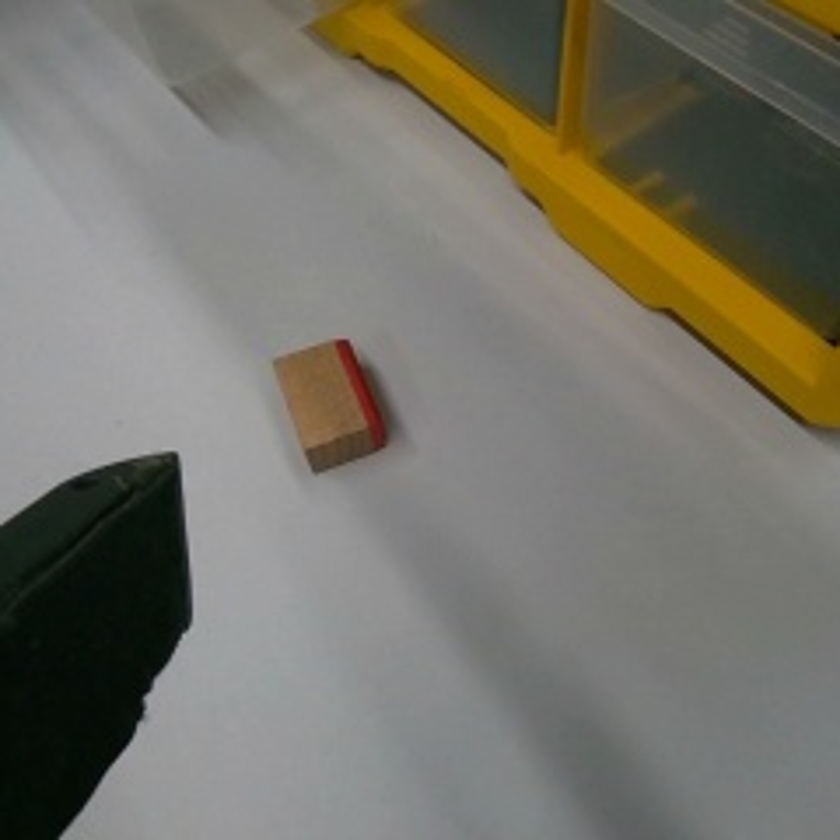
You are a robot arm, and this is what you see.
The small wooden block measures 1.0 inches across.
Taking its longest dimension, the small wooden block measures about 1.5 inches.
